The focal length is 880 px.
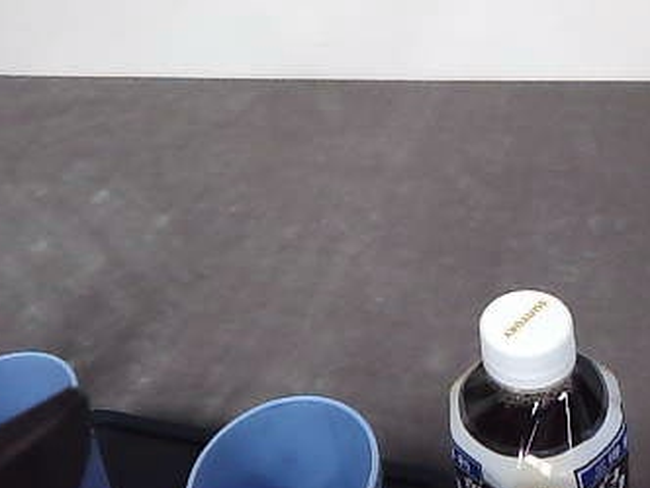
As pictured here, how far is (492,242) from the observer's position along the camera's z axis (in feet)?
2.036

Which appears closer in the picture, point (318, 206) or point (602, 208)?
point (602, 208)

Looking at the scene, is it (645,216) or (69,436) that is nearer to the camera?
(69,436)

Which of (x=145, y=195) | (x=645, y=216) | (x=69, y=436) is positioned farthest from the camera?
(x=145, y=195)

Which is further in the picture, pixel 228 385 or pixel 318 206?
pixel 318 206

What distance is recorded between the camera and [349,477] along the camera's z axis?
41.4 cm

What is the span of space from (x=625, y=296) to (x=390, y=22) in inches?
14.01

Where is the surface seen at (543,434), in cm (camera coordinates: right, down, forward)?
(7.1, 6.2, 28.6)

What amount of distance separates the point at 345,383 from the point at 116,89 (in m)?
0.487

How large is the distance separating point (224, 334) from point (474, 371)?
316 millimetres

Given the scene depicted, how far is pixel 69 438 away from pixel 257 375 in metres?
0.456

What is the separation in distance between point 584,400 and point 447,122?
483mm

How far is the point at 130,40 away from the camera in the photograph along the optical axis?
900mm

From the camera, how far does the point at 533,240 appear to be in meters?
0.613

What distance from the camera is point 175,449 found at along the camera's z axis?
0.537m

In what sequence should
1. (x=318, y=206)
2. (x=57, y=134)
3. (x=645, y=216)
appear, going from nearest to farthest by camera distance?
(x=645, y=216) → (x=318, y=206) → (x=57, y=134)

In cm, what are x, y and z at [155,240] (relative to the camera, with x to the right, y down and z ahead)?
(-13.2, -0.3, 70.2)

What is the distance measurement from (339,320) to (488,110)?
0.861 feet

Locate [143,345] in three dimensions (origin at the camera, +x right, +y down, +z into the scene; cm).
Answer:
(-12.2, 6.9, 61.5)

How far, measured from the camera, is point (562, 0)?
28.30 inches

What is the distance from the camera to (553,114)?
2.377 ft

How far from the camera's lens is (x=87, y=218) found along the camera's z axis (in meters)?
0.744

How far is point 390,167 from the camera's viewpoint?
714 mm
